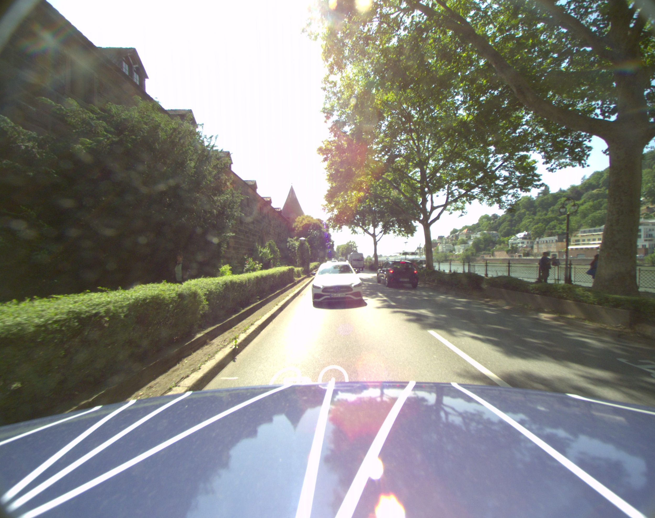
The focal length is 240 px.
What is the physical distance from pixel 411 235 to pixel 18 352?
4505cm

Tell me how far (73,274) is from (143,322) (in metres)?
7.65

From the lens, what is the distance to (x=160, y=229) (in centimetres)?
910

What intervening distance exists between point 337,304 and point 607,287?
8137 mm

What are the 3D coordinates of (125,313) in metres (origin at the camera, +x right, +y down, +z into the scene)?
(-2.38, 0.64, 2.85)

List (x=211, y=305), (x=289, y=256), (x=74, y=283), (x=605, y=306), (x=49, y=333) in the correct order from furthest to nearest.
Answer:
(x=289, y=256), (x=74, y=283), (x=605, y=306), (x=211, y=305), (x=49, y=333)

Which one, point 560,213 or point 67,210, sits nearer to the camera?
point 67,210

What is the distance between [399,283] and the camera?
11647 millimetres

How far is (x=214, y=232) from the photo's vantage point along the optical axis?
1079 centimetres

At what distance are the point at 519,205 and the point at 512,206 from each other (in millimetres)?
532

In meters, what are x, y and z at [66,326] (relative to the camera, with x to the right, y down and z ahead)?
(-2.42, 0.63, 2.26)

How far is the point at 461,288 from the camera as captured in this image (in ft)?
36.1

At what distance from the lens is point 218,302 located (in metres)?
5.09

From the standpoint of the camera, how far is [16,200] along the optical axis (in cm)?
647

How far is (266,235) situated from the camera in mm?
31719

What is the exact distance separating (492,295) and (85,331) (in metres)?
10.9

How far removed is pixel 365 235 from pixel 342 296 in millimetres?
45862

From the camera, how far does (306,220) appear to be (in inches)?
1967

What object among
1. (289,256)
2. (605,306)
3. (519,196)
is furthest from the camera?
(289,256)

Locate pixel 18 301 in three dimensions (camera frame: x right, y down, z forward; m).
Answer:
(-6.94, 0.95, 5.48)

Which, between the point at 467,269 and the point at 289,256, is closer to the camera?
the point at 467,269

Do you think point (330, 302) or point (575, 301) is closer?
point (575, 301)

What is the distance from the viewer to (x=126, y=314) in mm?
2814
